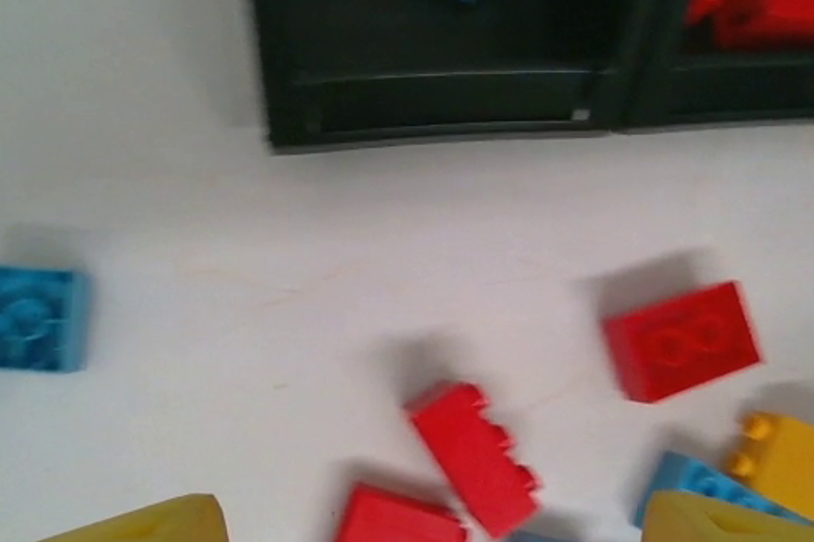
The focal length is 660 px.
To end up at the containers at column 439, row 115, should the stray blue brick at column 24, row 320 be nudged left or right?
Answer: right
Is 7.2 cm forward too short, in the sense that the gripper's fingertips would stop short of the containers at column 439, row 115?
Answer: yes
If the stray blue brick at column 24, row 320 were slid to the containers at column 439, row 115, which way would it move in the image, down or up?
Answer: up
